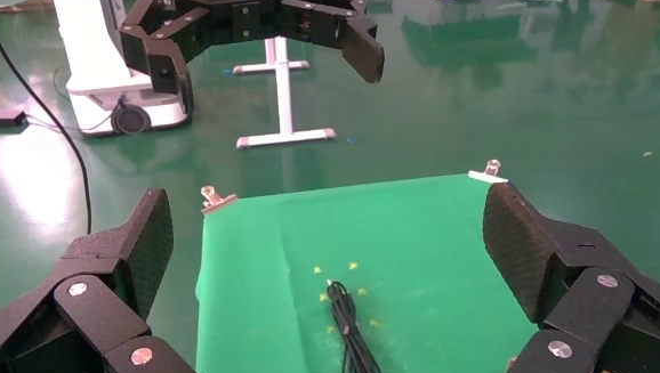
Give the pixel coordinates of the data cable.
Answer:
(353,347)

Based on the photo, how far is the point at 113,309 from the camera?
0.303 ft

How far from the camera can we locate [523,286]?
0.426 ft

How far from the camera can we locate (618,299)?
9.8 cm

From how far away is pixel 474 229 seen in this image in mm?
968

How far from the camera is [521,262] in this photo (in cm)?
13.0
